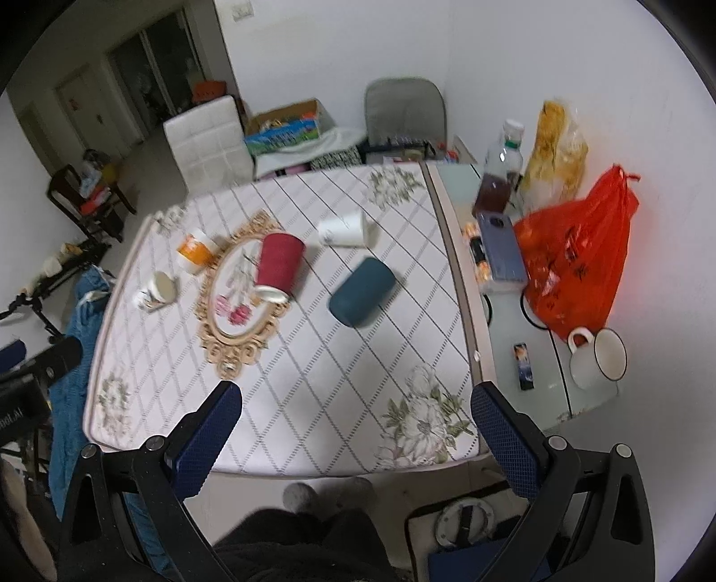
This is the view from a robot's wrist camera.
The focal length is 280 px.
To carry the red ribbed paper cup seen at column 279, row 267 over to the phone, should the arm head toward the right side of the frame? yes
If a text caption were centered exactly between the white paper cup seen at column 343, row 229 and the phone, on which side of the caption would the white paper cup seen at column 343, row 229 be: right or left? left
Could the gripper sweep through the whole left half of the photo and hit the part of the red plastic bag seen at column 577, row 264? no
